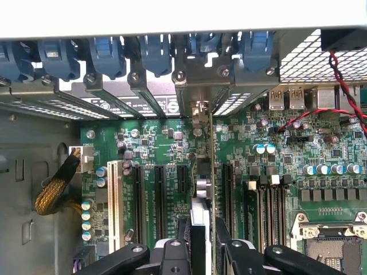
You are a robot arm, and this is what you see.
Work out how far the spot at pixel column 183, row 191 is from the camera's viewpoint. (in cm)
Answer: Approximately 20.7 cm.
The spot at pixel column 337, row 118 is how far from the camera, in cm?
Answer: Around 20.4 cm.
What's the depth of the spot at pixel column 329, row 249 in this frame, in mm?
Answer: 205 mm or so.
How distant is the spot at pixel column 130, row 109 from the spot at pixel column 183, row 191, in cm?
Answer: ~8.9 cm
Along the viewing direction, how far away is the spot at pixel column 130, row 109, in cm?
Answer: Looks like 17.0 cm.
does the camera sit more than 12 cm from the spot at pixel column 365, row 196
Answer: yes
